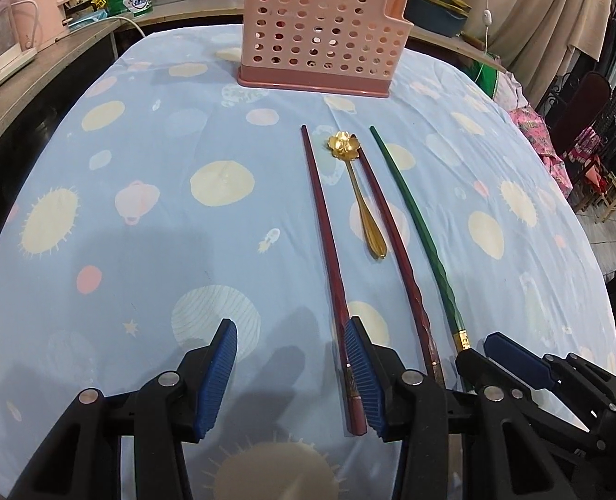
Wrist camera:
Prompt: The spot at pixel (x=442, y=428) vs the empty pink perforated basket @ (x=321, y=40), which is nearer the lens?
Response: the spot at pixel (x=442, y=428)

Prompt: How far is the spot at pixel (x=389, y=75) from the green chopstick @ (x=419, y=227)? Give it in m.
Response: about 0.211 metres

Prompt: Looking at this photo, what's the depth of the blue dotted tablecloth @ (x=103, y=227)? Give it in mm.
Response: about 159 millimetres

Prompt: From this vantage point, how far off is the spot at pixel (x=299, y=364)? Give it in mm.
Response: about 141 millimetres

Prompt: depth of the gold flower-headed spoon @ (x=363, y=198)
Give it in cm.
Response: about 20.8 centimetres

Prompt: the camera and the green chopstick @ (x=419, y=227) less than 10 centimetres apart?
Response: nope

